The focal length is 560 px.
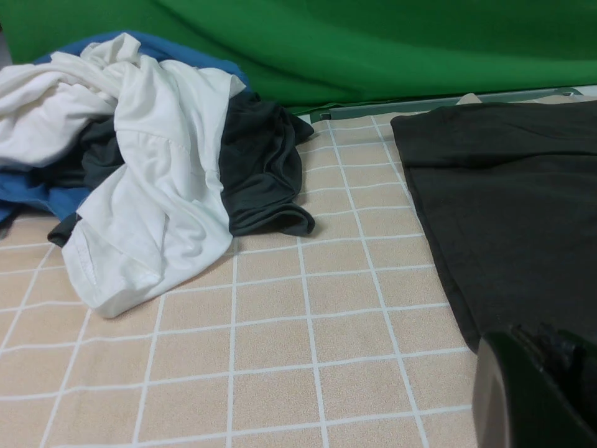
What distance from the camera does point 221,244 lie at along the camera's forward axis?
40.9cm

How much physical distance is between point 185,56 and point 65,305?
10.58 inches

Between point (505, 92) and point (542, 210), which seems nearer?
point (542, 210)

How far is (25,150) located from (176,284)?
0.195 m

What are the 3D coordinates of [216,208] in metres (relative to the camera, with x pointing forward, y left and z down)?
(0.437, 0.064, -0.012)

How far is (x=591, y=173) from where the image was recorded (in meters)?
0.452

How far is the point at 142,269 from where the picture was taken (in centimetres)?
39.0

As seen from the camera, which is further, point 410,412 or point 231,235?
point 231,235

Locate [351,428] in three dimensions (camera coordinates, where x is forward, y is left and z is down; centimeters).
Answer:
(28.0, -2.6, 10.2)

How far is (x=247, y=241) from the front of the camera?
0.424 metres

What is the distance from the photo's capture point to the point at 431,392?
0.965ft

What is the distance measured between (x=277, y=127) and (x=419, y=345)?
0.274 m

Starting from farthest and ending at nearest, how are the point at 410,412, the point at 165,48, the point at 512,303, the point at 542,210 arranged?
the point at 165,48 > the point at 542,210 > the point at 512,303 > the point at 410,412

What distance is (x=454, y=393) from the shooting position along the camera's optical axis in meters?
0.293

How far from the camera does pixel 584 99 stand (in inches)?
23.12

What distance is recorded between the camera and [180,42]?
58.4cm

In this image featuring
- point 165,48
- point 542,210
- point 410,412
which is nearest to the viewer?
point 410,412

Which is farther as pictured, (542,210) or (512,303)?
(542,210)

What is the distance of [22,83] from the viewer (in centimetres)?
48.5

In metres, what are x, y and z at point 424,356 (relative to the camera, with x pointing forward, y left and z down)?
(0.315, -0.071, 0.075)

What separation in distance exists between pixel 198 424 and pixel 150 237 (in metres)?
0.166

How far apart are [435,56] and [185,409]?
450 millimetres
